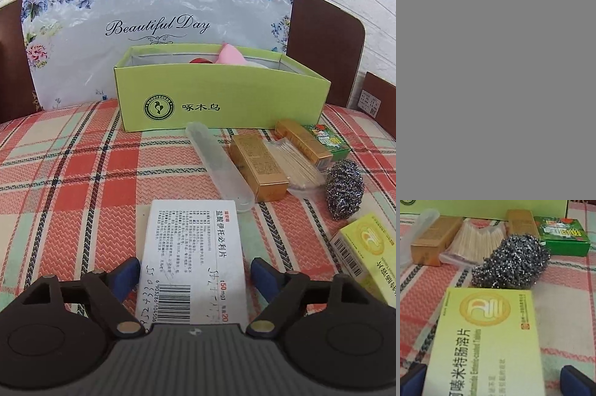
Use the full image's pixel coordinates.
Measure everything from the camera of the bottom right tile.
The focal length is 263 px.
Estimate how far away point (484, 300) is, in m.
0.192
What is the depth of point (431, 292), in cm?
23.0
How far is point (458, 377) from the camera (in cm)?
14.0
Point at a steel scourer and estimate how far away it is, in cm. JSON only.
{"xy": [511, 263], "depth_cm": 21.7}
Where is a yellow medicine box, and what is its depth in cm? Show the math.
Pixel: (487, 358)
Edges: (429, 362), (542, 365)
Size in pixels = √((542 − 429)² + (365 − 362)²) = 113 px
Actual size ≈ 6.6 cm
Distance from the camera = focal length × actual size ÷ size in pixels = 263 × 6.6 ÷ 113 = 15.4 cm
